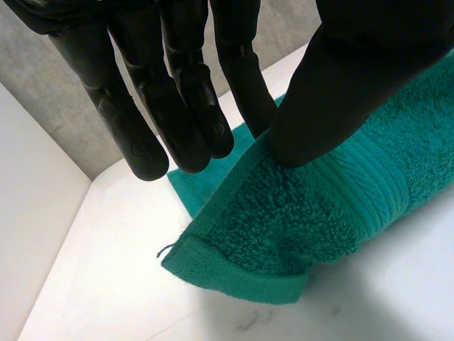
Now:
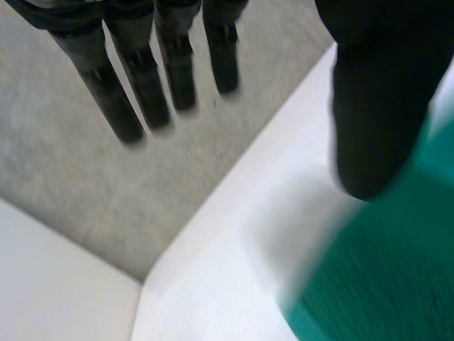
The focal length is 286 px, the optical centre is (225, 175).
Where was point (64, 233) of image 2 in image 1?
[38, 121]
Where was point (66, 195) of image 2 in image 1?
[49, 91]
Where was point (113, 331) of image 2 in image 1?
[67, 200]
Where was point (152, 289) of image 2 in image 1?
[101, 183]
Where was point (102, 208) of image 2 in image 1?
[76, 111]
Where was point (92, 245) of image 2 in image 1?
[59, 138]
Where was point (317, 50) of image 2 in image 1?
[278, 52]
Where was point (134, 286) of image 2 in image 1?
[85, 179]
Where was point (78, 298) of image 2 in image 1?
[45, 170]
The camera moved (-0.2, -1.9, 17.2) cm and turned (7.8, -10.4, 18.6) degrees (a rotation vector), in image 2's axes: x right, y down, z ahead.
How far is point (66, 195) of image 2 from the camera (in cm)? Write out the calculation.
In image 1: (49, 91)
Lens distortion: small
Corrected for the turn = (49, 91) rotated by (-7.8, 10.4, -18.6) degrees = (106, 183)
Shift in x = 106 - 66 = 40 px
Pixels from centre = 106 - 225 = -119 px
Depth = (focal length * move right - pixels from centre * move ahead) / shift = (286 * (-0.2) - (-119) * 17.2) / 40 = (-57.2 - (-2046.8)) / 40 = 1989.6 / 40 = 49.7 cm
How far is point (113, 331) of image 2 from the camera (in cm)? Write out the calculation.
In image 1: (67, 200)
Lens distortion: small
Corrected for the turn = (67, 200) rotated by (-7.8, 10.4, -18.6) degrees = (146, 275)
Shift in y = 275 - 331 = -56 px
Pixels from centre = 275 - 175 = 100 px
Depth = (focal length * move down - pixels from centre * move ahead) / shift = (286 * (-1.9) - 100 * 17.2) / (-56) = (-543.4 - 1720) / (-56) = -2263.4 / (-56) = 40.4 cm
